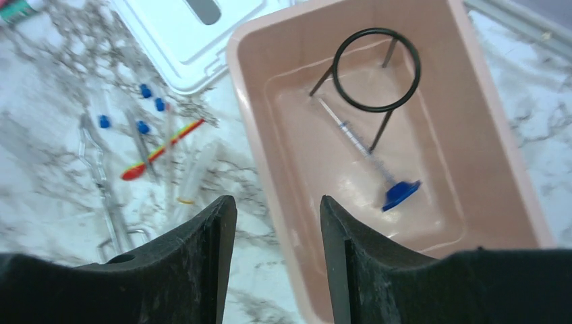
camera depth of the spot at pixel x=54, y=106: 44.1cm
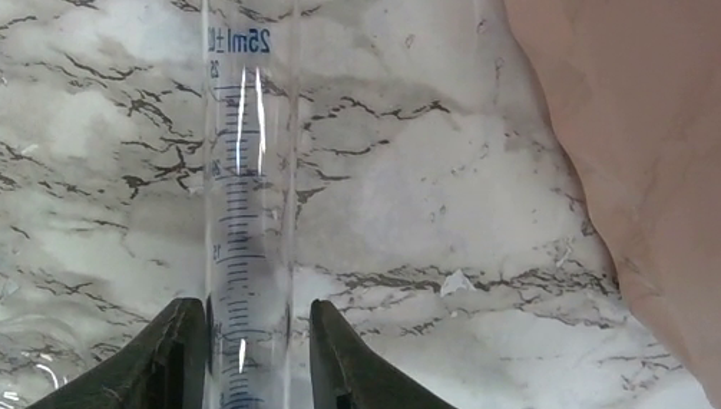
camera depth of the spot at pixel x=181, y=370: 10.6cm
